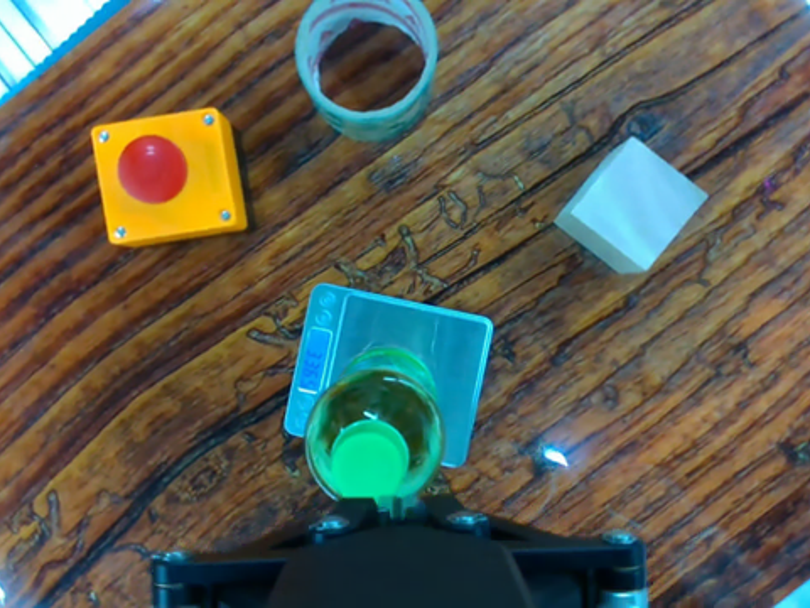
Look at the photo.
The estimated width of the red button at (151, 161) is 4 centimetres.
